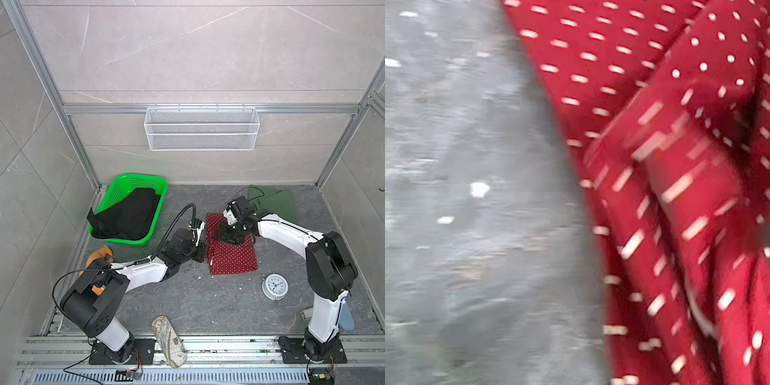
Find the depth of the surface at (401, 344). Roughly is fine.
191 mm
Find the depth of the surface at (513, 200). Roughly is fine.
213 mm
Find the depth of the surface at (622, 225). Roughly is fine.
171 mm
